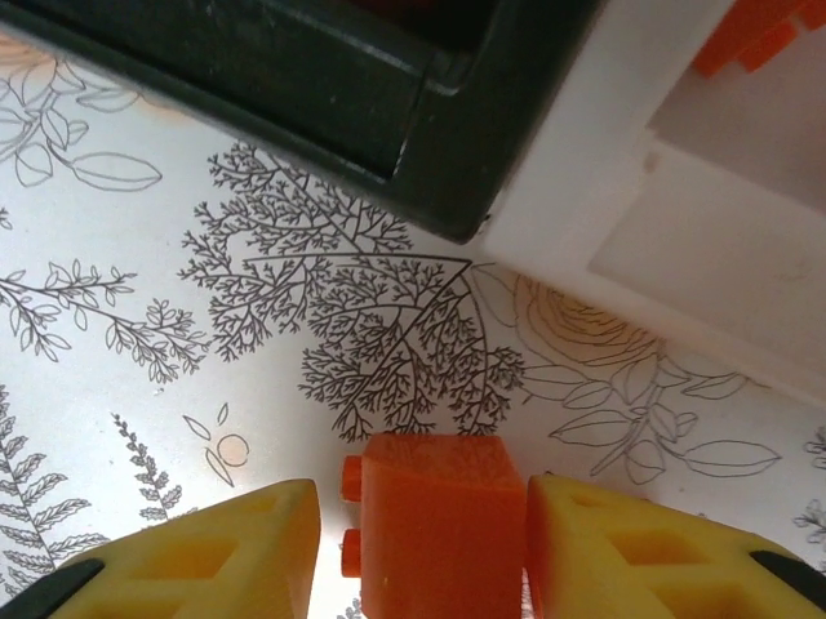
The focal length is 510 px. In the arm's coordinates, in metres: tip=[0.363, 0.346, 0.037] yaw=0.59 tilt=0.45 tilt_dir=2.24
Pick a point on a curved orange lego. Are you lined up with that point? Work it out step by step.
Curved orange lego: at (436, 551)
Spot straight below the gripper: (423, 500)
Gap right in the picture ≈ 0.002 m
Gap up in the picture ≈ -0.005 m
Picture right, in the arm's axes = (cos(yaw), sin(yaw)) = (cos(0.59), sin(0.59)) = (0.831, 0.556)
Picture up, in the arm's axes = (-sin(yaw), cos(yaw)) = (-0.556, 0.831)
Move = gap right × picture right + gap up × picture up = 0.002 × (0.831, 0.556) + (-0.005) × (-0.556, 0.831) = (0.004, -0.003) m
Target = tip + move = (0.363, 0.346) + (0.004, -0.003) = (0.367, 0.343) m
Distance to move = √(0.004² + (-0.003)²) = 0.005 m
Lined up (within 0.02 m)? 0.005 < 0.02, so yes
